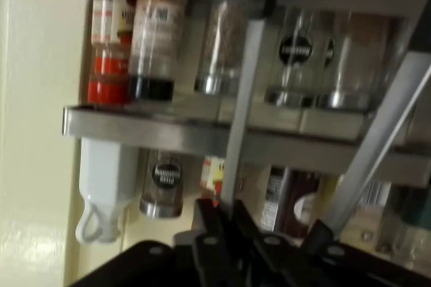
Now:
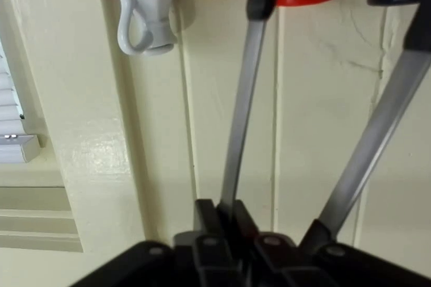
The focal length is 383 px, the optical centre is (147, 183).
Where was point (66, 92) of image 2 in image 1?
[22, 244]
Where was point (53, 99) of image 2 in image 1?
[10, 246]
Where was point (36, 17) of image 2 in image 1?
[16, 186]
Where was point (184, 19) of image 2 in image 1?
[130, 217]
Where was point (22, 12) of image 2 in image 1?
[6, 180]
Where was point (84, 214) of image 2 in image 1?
out of view
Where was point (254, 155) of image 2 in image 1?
out of view
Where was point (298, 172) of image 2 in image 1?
out of view
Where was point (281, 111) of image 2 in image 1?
out of view
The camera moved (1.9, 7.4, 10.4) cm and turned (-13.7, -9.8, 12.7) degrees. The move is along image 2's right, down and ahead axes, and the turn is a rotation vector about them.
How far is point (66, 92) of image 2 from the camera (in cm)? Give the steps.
In image 1: (22, 244)
Lens distortion: small
Corrected for the turn = (22, 244) rotated by (13.7, 9.8, -12.7) degrees = (98, 169)
Disparity in y = 169 - 92 = 77 px
Pixels from centre = 169 - 183 = -14 px
Depth = (focal length * move down - pixels from centre * move ahead) / disparity = (383 * 7.4 - (-14) * 10.4) / 77 = (2834.2 - (-145.6)) / 77 = 2979.8 / 77 = 38.7 cm
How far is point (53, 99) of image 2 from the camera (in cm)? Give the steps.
In image 1: (10, 246)
Lens distortion: small
Corrected for the turn = (10, 246) rotated by (13.7, 9.8, -12.7) degrees = (88, 173)
Disparity in y = 173 - 99 = 74 px
Pixels from centre = 173 - 183 = -10 px
Depth = (focal length * move down - pixels from centre * move ahead) / disparity = (383 * 7.4 - (-10) * 10.4) / 74 = (2834.2 - (-104)) / 74 = 2938.2 / 74 = 39.7 cm
